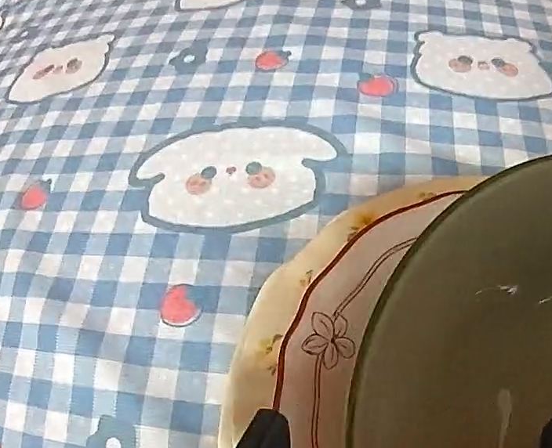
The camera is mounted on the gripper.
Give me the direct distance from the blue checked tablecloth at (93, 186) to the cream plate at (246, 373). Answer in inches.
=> about 7.0 inches
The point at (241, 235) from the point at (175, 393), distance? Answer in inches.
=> about 3.4 inches
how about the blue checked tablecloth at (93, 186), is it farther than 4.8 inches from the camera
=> yes
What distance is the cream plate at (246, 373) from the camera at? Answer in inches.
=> about 6.6 inches
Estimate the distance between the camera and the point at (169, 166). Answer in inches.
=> about 11.2 inches
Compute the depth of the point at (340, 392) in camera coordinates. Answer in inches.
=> about 6.2 inches
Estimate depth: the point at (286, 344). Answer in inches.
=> about 6.4 inches
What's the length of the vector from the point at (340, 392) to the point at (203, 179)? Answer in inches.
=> about 6.2 inches
